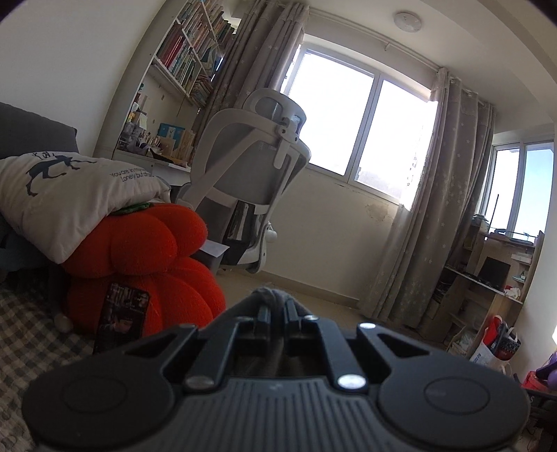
Order the spot at (236, 104) and the spot at (265, 215) by distance to the camera: which is closest? spot at (265, 215)
Give me the depth of the spot at (142, 139). In metres, please. Number only. 1.11
Of the two, the spot at (132, 95) and the spot at (440, 253), which is closest to the camera? spot at (132, 95)
Can you tell how far the spot at (315, 147) is from the camera? In metres, please. Number only. 2.13
What distance is the spot at (478, 195) from the camera at? In metres, please. Number only. 2.02
Q: distance between the spot at (478, 195) and the spot at (236, 104)? In metres, please. Number only. 2.46
